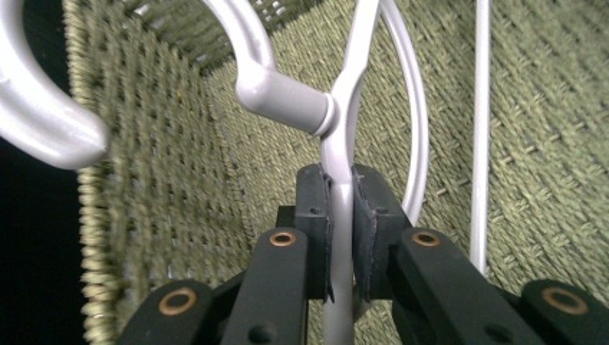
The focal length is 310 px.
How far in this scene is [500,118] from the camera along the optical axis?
0.580 feet

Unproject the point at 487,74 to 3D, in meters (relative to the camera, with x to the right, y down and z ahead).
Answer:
(0.107, -0.057, 0.180)

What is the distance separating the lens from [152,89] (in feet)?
0.633

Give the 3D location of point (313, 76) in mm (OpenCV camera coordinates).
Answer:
(8, -70, 230)

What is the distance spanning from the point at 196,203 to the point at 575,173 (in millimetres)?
202

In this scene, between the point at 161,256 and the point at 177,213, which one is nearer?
the point at 161,256

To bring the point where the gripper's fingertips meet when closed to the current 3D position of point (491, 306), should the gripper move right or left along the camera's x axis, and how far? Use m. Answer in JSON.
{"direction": "right", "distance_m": 0.021}

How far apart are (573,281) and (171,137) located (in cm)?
22.3

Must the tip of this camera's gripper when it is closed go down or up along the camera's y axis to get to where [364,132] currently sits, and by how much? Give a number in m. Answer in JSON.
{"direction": "up", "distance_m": 0.032}

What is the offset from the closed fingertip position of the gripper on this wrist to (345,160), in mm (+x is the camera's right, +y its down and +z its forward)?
(2, -10, -18)

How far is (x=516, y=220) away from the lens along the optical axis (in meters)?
0.161

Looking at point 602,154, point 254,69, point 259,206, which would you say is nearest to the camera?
point 254,69

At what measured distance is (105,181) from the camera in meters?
0.125

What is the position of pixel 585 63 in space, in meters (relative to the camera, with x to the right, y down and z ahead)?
(0.154, -0.059, 0.169)

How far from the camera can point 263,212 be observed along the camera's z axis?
0.218m

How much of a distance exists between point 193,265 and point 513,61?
0.696 ft

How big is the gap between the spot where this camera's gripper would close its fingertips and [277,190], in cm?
11.0

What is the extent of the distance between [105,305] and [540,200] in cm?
19.9

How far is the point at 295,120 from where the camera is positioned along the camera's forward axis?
0.275ft

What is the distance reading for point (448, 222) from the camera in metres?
0.172

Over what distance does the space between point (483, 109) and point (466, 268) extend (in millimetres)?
145

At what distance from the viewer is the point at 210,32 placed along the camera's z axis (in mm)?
240

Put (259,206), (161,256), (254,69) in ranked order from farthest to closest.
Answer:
(259,206)
(161,256)
(254,69)

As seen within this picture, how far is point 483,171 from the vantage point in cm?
16.9

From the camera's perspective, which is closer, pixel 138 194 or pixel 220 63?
pixel 138 194

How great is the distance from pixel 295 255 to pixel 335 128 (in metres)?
0.042
